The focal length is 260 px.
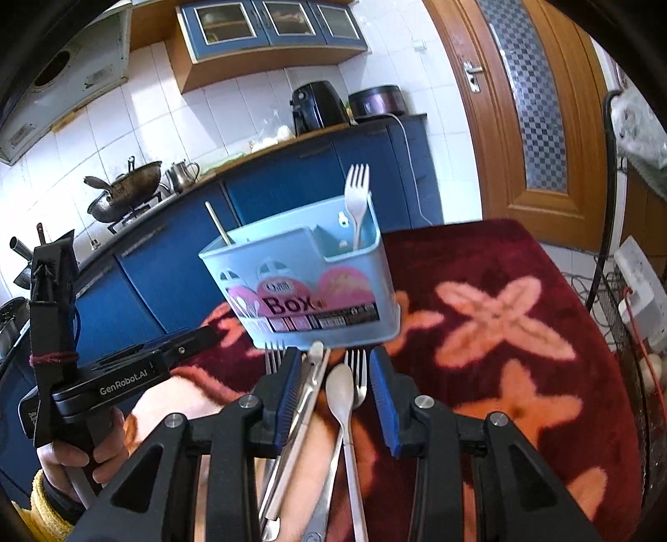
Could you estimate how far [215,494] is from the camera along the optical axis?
4.1 cm

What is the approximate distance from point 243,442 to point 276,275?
0.185 metres

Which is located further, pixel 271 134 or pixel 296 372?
pixel 271 134

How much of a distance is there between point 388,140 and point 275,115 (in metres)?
0.563

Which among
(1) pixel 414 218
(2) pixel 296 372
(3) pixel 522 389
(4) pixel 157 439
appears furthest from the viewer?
(1) pixel 414 218

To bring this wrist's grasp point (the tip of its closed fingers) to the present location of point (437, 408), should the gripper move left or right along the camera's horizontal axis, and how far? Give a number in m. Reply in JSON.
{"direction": "right", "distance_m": 0.033}

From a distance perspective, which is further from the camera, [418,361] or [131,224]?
[131,224]

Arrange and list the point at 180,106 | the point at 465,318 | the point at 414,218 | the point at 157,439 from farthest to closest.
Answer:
the point at 414,218 > the point at 180,106 > the point at 465,318 > the point at 157,439

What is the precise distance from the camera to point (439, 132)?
1.221 metres

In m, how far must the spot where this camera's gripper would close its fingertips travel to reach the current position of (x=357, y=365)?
0.105

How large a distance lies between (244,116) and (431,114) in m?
1.059

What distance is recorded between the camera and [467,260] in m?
0.326

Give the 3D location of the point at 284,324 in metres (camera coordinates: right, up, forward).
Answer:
(-0.055, -0.038, 0.276)

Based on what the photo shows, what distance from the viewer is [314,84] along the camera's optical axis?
0.926 metres

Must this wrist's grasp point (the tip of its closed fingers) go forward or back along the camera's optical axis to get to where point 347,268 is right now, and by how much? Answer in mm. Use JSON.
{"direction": "forward", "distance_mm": 93}

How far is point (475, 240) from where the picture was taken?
1.175 feet

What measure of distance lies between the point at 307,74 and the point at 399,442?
1.820 metres

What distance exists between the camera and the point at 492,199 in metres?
1.208

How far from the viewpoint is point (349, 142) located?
938 mm

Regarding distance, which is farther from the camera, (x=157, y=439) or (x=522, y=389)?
(x=522, y=389)

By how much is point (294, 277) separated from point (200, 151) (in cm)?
117.2

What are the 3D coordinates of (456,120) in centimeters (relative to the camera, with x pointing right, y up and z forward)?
(69.4, 95.6, 109.3)

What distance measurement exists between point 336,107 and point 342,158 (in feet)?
1.246

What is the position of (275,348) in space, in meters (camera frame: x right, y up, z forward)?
(-0.073, -0.073, 0.307)

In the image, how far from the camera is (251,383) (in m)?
0.257

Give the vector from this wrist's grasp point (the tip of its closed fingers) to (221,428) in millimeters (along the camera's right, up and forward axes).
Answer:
(-36, -6, -64)

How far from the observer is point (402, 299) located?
0.309 metres
